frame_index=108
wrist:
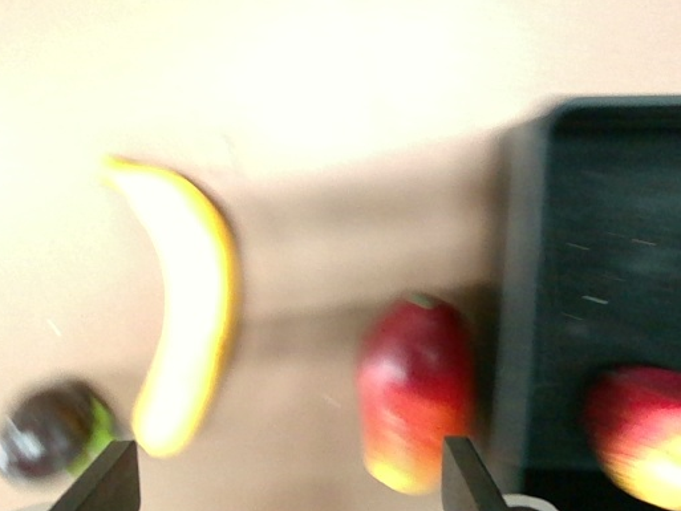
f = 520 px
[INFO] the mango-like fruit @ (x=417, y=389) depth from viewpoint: 27.5 cm
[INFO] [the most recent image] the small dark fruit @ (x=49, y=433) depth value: 30.5 cm
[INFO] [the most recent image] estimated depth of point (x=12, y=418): 30.5 cm
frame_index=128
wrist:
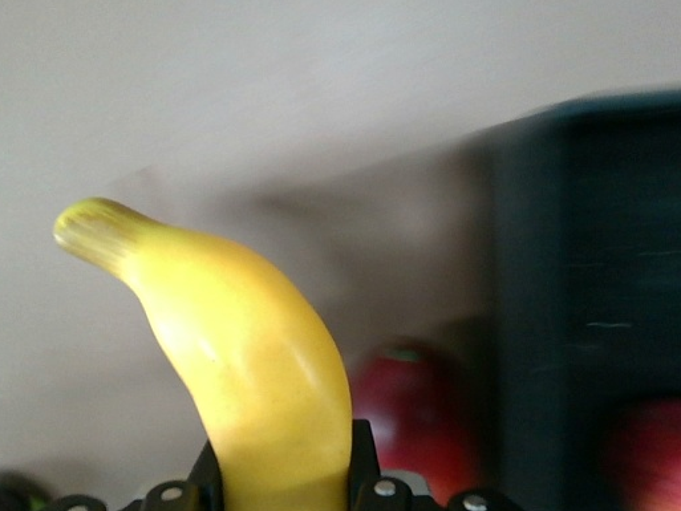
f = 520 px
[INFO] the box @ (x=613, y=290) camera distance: 25.5 cm
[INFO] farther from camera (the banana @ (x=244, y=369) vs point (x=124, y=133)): point (x=124, y=133)
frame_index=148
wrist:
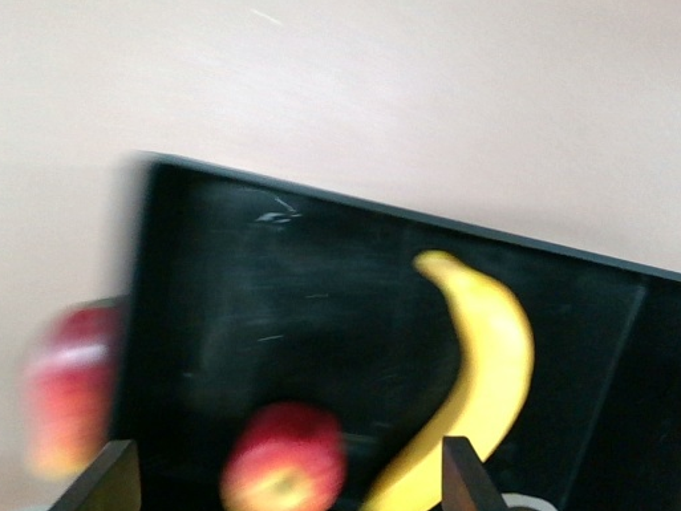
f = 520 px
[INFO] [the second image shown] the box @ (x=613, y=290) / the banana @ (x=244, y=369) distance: 20.4 cm
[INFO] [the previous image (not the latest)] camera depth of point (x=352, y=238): 24.9 cm
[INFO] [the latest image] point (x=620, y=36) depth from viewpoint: 31.8 cm
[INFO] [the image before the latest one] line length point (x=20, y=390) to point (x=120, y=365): 6.0 cm
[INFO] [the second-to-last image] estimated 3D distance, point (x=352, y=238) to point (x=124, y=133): 11.8 cm
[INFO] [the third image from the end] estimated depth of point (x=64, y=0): 28.7 cm
